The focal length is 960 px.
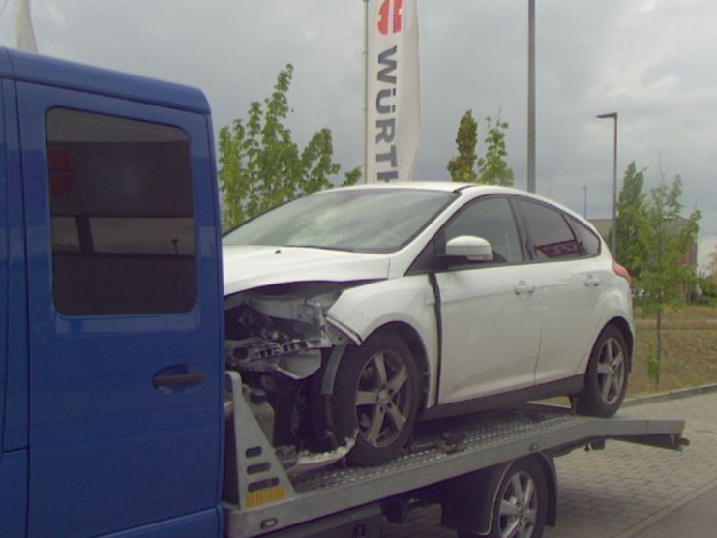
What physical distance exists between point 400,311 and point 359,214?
2239 mm

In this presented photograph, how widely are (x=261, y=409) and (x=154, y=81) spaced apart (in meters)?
1.68

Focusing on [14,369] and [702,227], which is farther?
[702,227]

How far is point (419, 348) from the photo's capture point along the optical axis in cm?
478

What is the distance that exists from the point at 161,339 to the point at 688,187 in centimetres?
2358

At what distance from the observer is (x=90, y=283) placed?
115 inches

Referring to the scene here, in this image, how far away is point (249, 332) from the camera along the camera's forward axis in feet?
14.3

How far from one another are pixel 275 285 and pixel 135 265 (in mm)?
1120

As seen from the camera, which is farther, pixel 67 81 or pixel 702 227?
pixel 702 227

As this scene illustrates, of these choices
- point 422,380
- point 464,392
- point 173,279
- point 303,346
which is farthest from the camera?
point 464,392

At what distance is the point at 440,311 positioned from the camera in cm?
484

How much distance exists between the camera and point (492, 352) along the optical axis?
524cm

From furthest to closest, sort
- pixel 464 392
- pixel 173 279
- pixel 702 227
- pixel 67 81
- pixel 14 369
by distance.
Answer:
pixel 702 227 → pixel 464 392 → pixel 173 279 → pixel 67 81 → pixel 14 369

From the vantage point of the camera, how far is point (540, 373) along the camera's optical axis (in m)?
5.74

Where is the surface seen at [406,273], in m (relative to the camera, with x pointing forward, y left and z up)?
(4.72, -0.23, -0.02)

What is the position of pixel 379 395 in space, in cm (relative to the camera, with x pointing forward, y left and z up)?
(441, -9, -56)

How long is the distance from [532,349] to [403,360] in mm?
1274

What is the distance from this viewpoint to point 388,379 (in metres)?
4.46

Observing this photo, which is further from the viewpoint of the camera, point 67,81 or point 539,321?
point 539,321

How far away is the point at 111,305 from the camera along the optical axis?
12.1ft

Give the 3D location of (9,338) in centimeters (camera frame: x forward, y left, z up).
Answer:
(278, 103, -20)

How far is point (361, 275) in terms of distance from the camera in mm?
4498

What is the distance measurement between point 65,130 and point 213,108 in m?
0.73
